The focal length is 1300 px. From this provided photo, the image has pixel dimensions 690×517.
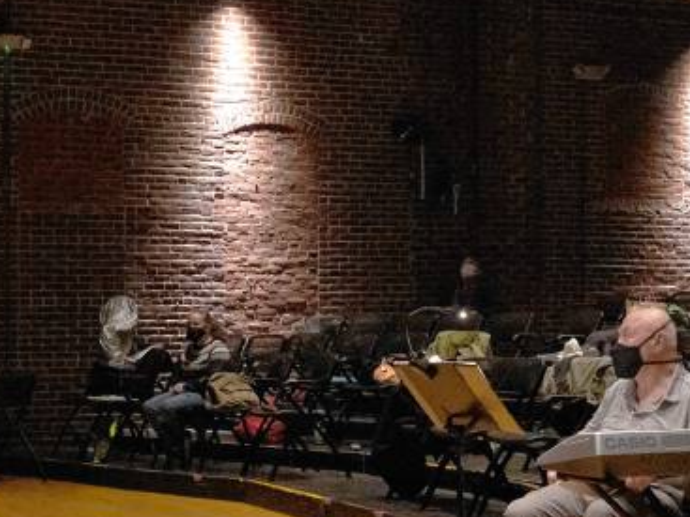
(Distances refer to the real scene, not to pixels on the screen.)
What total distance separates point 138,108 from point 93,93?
39 cm

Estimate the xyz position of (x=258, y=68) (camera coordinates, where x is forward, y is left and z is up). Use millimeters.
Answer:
(10892, 724, 1585)

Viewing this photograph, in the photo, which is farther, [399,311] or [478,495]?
[399,311]

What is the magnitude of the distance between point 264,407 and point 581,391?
2.18 meters

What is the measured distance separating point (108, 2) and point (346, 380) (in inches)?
144

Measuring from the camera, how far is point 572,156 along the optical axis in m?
11.6

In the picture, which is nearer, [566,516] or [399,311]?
[566,516]

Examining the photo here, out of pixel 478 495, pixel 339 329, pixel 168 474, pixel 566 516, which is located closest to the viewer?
pixel 566 516

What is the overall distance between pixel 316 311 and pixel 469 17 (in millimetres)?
2965

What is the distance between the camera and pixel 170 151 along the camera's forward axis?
1052cm

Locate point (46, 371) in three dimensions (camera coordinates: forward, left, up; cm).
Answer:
(994, 232, -88)

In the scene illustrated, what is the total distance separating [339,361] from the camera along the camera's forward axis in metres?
8.83

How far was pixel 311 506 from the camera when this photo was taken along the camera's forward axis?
277 inches

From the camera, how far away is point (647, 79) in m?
12.0

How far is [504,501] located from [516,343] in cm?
237

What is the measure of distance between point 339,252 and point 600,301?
2.32m

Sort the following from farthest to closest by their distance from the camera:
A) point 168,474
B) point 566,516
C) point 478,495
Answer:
1. point 168,474
2. point 478,495
3. point 566,516

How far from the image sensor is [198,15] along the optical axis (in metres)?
10.7

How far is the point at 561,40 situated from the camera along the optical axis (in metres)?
11.6

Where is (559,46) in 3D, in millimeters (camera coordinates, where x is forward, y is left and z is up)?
(11604, -1854, 1847)

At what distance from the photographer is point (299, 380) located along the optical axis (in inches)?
336

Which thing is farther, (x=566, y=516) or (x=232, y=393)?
(x=232, y=393)

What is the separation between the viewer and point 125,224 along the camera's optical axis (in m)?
10.3
